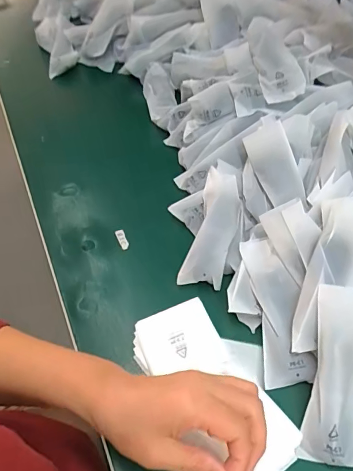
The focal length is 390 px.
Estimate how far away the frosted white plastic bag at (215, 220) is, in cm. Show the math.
Edge pixels: (228, 173), (195, 283)
Physical size ≈ 13.3 cm
Size in the image = √((228 − 195)² + (283 − 173)²) = 115 px
Distance = focal length × physical size / size in the image = 390 × 13.3 / 115 = 45.1 cm
